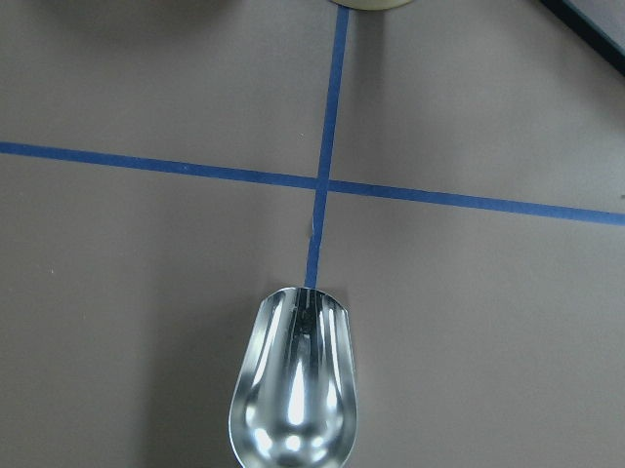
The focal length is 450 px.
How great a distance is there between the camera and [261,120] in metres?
0.390

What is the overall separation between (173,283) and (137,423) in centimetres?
12.0

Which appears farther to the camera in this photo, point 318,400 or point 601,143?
point 601,143

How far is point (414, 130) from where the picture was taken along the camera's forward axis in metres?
0.390

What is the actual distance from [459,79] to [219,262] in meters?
0.261

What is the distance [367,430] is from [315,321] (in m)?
0.103

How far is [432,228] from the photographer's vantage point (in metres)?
0.386

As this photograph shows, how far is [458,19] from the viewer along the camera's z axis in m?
0.396

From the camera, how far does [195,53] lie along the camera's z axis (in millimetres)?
393

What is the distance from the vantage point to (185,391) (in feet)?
1.237

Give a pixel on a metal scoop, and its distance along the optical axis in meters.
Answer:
(292,389), 0.355 meters

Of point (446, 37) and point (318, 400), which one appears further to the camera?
point (446, 37)

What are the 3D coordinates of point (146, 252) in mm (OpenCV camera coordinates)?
(-142, 17, 383)

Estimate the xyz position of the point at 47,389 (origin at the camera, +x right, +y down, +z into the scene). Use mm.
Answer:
(-222, 131, 376)

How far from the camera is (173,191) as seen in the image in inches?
15.21

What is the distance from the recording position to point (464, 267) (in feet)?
1.259

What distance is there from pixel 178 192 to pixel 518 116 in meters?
0.301
